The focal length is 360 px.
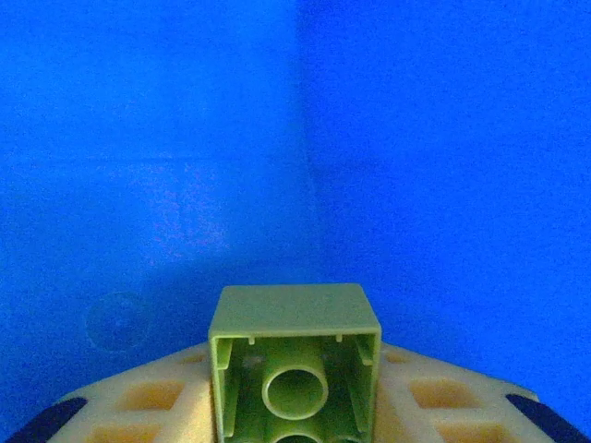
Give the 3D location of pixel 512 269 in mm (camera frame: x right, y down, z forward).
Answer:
(45, 10, 73)

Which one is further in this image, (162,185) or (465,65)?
(162,185)

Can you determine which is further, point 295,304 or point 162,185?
point 162,185

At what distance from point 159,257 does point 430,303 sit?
0.243ft

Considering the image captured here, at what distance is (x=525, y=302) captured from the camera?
72 millimetres

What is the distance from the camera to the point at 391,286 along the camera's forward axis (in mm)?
101

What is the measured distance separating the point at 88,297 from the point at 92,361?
1.7 cm

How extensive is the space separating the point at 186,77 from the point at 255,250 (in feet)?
0.182

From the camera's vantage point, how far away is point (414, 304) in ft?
0.311

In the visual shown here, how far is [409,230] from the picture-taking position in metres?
0.094

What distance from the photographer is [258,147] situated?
11.6 cm

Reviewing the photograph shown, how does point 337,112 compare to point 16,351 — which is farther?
point 337,112

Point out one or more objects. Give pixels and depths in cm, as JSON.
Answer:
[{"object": "lime green lego", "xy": [295, 360], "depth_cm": 7.6}]

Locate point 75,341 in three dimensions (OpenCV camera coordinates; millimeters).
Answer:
(-55, 31, 92)

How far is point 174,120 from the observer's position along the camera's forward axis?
0.103 m

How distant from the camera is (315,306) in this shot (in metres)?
0.079

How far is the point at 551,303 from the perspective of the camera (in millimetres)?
68
